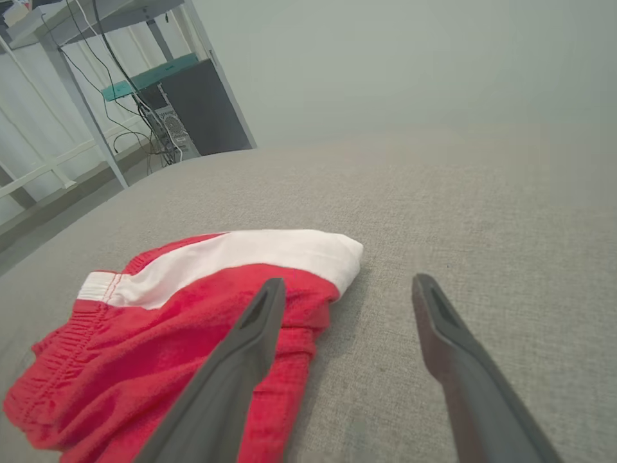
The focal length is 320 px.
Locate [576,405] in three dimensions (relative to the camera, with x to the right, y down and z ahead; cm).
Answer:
(10.6, 6.9, 10.7)

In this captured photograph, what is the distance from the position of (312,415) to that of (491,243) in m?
0.15

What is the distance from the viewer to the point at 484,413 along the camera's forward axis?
2.30 inches

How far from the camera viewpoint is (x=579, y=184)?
20.4 centimetres

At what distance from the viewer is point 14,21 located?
3.469 ft

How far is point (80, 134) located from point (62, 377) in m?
2.00

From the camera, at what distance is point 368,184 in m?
0.32

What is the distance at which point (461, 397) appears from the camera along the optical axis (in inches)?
2.52

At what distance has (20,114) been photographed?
5.305 ft

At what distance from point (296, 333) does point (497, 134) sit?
0.29m

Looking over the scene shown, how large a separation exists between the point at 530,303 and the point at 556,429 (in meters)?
0.06

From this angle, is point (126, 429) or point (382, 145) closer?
point (126, 429)

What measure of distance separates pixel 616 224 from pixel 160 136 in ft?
4.70

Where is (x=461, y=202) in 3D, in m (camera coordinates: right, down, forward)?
(0.121, -0.024, 0.241)

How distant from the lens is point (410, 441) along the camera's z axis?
4.99 inches

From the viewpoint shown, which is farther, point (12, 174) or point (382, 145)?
point (12, 174)

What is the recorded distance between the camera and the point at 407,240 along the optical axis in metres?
0.23

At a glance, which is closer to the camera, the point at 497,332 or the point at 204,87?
the point at 497,332

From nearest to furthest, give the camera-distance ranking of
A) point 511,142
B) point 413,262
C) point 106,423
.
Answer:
point 106,423, point 413,262, point 511,142

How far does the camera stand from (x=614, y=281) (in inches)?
5.44

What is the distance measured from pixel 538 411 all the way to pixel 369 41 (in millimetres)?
691

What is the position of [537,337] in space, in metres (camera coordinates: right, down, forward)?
(0.107, 0.049, 0.133)

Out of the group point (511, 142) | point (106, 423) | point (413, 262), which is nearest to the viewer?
point (106, 423)
